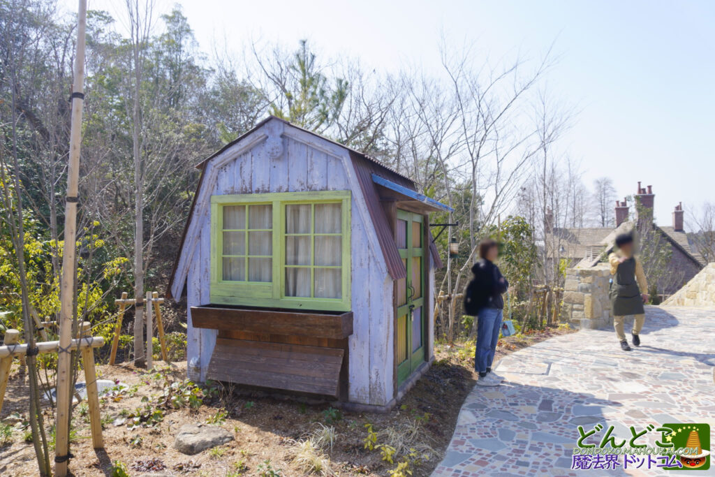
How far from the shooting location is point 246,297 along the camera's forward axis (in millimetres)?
4945

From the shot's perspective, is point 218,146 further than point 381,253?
Yes

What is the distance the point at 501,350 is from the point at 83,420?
6139 millimetres

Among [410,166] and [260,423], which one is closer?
[260,423]

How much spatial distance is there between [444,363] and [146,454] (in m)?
4.22

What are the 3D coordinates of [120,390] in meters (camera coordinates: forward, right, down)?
(5.27, -2.94, 1.88)

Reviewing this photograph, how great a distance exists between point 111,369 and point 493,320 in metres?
5.62

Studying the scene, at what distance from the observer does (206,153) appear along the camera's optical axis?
42.0ft

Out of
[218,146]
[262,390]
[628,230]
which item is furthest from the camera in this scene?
[218,146]

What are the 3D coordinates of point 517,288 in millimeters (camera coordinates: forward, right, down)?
(10086, 3795, 1174)

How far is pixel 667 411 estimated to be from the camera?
4508 millimetres

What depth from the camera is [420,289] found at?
6047 mm

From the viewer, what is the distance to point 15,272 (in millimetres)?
4867

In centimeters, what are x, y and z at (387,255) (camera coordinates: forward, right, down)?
(438, 31, 17)

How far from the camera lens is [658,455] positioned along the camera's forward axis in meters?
3.62

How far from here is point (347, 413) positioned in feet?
14.8

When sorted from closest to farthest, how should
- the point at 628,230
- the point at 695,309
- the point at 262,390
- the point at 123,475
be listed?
the point at 123,475 → the point at 628,230 → the point at 262,390 → the point at 695,309

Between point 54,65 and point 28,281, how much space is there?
6304 mm

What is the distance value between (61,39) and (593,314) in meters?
13.5

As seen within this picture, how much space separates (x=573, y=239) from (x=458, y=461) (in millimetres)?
19450

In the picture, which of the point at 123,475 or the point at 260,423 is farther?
the point at 260,423

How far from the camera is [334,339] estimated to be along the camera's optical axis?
454 cm

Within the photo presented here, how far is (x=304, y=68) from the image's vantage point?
12.8 m
